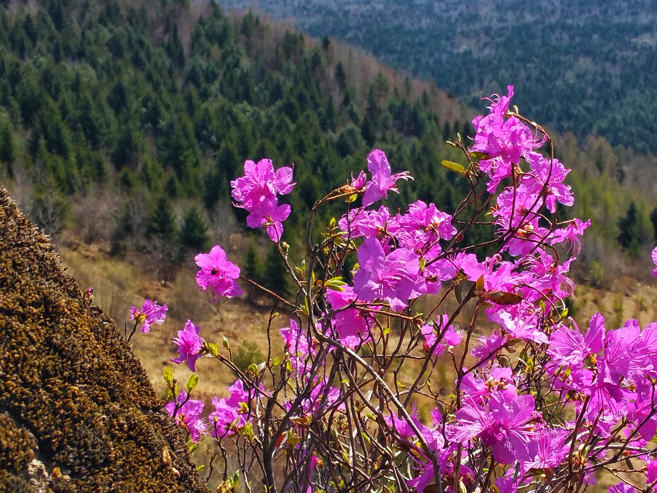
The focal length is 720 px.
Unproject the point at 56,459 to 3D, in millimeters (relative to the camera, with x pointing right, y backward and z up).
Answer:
(-401, -1135, -318)

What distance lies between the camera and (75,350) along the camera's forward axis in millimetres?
1218

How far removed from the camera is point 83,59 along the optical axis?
4215cm

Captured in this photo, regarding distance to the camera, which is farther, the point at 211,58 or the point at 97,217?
the point at 211,58

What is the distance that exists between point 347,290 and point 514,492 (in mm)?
664

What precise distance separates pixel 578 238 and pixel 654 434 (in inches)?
21.2

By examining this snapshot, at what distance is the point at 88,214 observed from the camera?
24.6m

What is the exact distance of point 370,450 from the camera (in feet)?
6.06

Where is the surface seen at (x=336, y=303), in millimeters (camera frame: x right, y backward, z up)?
(18, -1328, -106)

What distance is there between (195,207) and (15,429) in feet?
78.1

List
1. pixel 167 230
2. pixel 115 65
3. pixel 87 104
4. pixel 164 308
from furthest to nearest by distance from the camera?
1. pixel 115 65
2. pixel 87 104
3. pixel 167 230
4. pixel 164 308

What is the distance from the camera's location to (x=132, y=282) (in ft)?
69.6

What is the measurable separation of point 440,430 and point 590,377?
1.07 ft

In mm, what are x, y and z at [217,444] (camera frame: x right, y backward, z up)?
(-330, -2242, -600)

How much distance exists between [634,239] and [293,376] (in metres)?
32.1

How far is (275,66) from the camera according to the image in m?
48.4

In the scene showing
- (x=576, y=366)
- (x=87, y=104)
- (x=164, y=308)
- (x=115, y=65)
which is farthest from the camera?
(x=115, y=65)

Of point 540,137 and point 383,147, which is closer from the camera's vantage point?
point 540,137

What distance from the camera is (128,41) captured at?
44543mm

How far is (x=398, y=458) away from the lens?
1.63 metres

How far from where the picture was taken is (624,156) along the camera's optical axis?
55972 mm

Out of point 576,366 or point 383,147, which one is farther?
point 383,147

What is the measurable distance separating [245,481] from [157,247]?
22.0m
